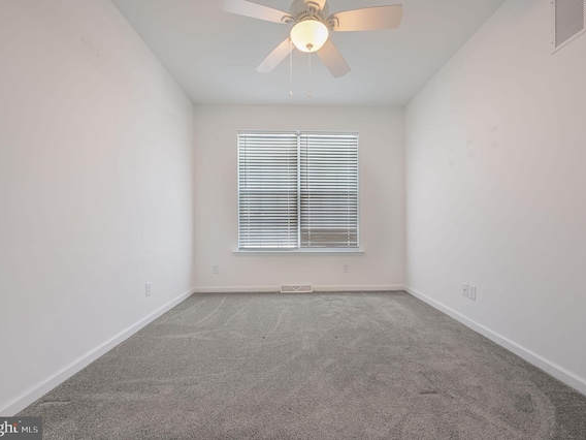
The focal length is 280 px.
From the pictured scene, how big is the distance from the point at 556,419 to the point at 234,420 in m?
1.53

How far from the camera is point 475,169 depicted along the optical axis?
2427mm

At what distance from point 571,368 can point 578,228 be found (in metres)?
0.81

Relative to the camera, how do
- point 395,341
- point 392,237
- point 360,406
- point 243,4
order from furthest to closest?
1. point 392,237
2. point 395,341
3. point 243,4
4. point 360,406

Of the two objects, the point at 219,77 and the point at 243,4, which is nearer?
the point at 243,4

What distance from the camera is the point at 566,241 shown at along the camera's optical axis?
1602 millimetres

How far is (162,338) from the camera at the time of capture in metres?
2.35

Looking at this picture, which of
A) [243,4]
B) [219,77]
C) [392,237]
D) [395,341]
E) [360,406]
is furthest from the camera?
[392,237]

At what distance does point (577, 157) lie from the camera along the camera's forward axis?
1541 mm

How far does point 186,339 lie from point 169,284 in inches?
40.0

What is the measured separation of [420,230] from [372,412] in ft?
8.63

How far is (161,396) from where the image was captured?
1527 mm

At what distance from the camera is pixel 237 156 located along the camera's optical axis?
3.98 meters

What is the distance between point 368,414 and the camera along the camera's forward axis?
1.34m

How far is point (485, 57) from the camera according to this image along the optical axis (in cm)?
228

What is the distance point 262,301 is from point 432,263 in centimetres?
210

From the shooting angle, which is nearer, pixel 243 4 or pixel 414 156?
pixel 243 4

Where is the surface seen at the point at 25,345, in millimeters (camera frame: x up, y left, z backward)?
(-643, 1371, -1459)

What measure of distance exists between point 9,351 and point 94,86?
1.68m

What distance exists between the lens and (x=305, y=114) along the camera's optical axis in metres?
3.96

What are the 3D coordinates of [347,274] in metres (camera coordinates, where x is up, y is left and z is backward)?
(-0.78, -0.78, -3.94)

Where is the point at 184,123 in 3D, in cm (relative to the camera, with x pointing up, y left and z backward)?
(124, 140, -361)

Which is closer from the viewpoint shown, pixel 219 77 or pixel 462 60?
pixel 462 60
